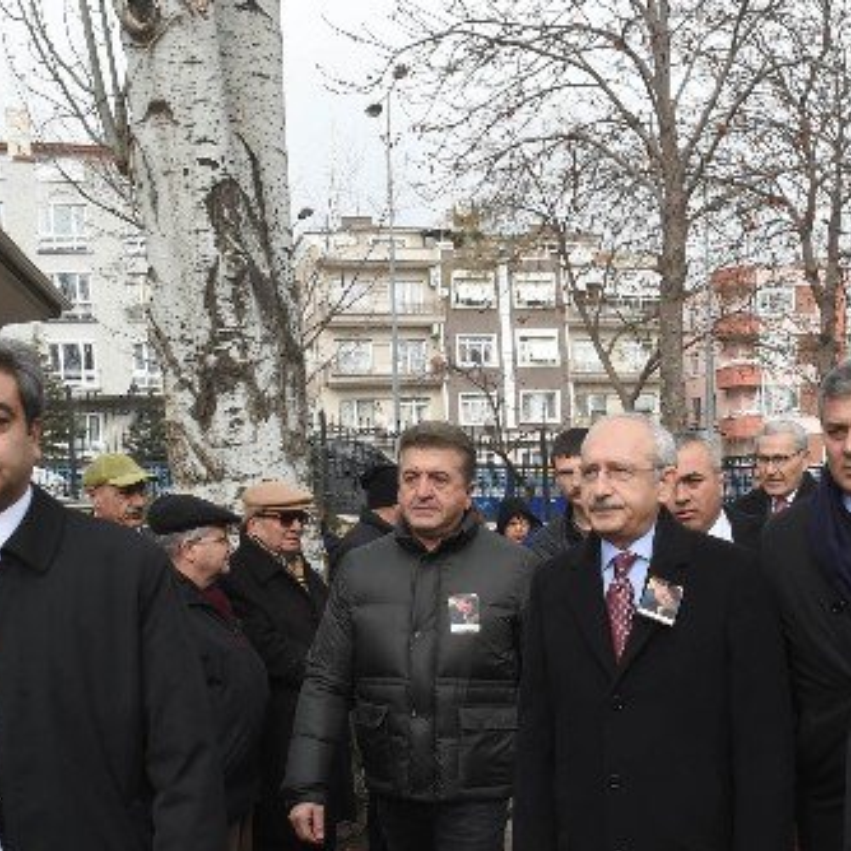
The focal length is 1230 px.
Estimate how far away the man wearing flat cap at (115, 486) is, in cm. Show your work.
Edges: (120, 452), (120, 525)
True span: about 31.2 cm
Span in pixels = 525 - 452 = 73 px
Distance = focal length * true span / span in pixels = 1230 * 31.2 / 73 = 525.7 cm
